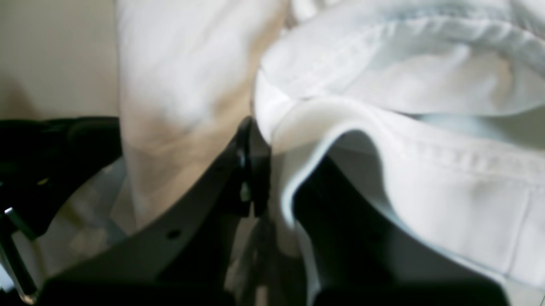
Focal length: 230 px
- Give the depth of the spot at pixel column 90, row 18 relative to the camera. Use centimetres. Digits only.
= 19.9
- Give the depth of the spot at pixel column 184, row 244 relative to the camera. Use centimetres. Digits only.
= 5.4
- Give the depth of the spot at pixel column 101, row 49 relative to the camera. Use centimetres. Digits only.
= 19.8
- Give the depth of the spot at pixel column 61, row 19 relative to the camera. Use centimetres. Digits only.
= 20.4
